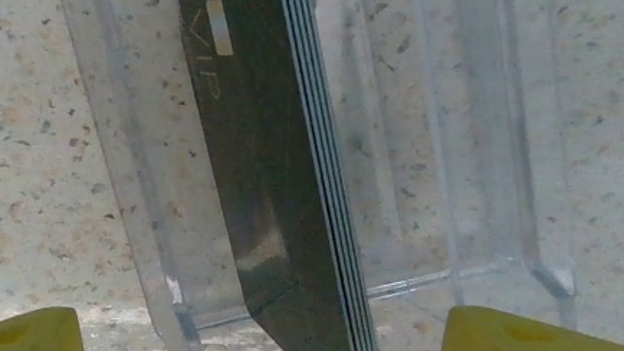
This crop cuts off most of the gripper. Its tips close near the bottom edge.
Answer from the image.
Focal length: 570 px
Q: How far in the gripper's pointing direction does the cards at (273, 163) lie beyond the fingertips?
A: Looks like 2.0 centimeters.
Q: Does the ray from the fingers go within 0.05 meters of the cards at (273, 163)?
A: Yes.
